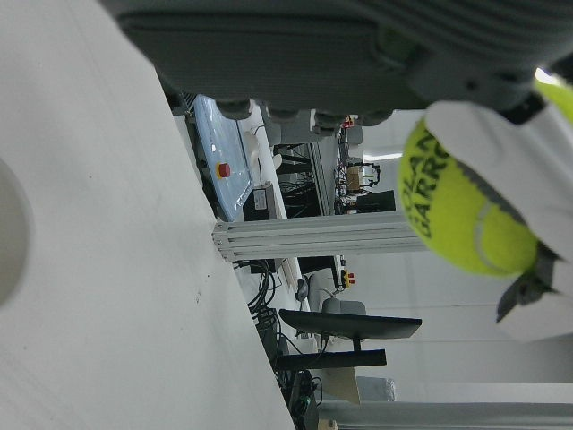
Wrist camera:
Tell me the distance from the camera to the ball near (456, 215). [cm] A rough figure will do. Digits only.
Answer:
18
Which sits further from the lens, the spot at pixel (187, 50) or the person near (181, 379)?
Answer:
Not in view
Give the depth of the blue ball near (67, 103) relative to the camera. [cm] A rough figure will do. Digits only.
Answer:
Not found
